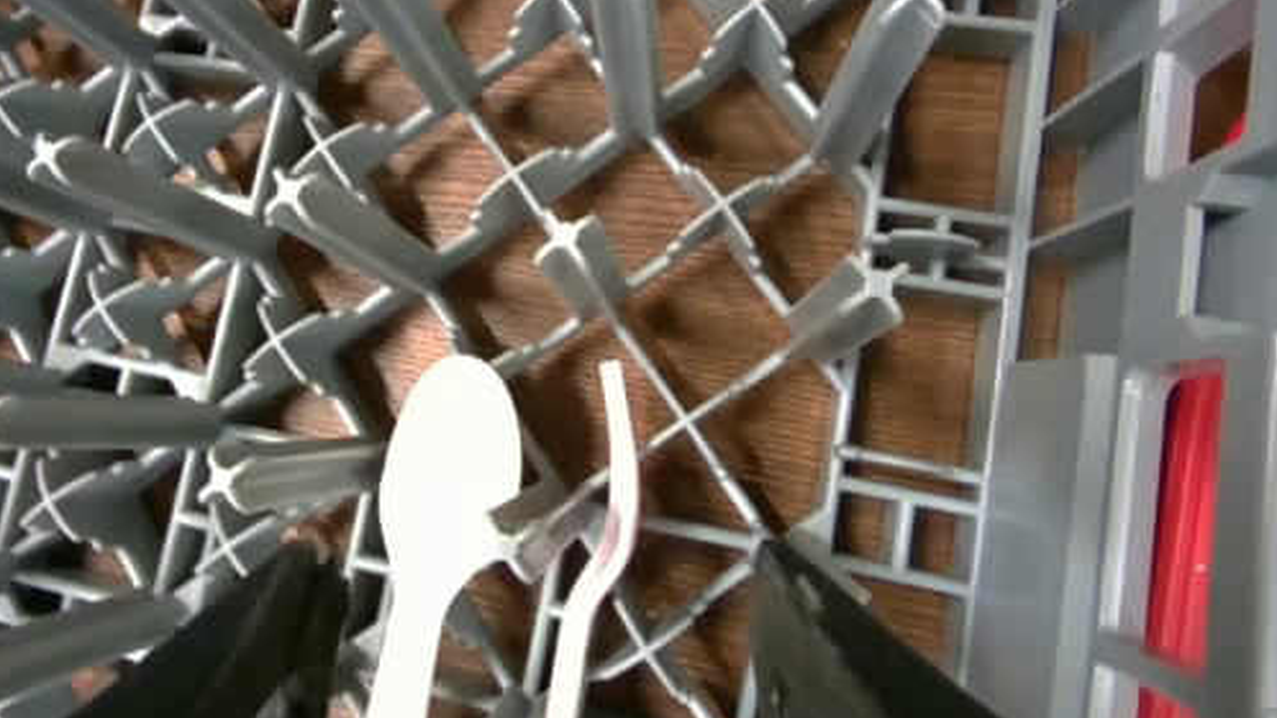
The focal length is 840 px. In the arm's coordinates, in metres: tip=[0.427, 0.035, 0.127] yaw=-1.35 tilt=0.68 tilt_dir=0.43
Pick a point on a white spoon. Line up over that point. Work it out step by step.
White spoon: at (450, 480)
Spot straight below the gripper: (613, 523)
Error right in the picture ≈ -0.038 m
Error up in the picture ≈ 0.009 m
Picture right, in the arm's axes = (cos(yaw), sin(yaw)) = (cos(-1.35), sin(-1.35)) = (0.219, -0.976)
Picture up, in the arm's axes = (-sin(yaw), cos(yaw)) = (0.976, 0.219)
Move = error right · picture right + error up · picture up = -0.038 · (0.219, -0.976) + 0.009 · (0.976, 0.219) = (0.000, 0.039) m
New position = tip + move = (0.427, 0.035) + (0.000, 0.039) = (0.427, 0.074) m
Distance to move = √(0.000² + 0.039²) = 0.039 m
Lined up before moving (within 0.02 m)? 0.039 ≥ 0.02, so no
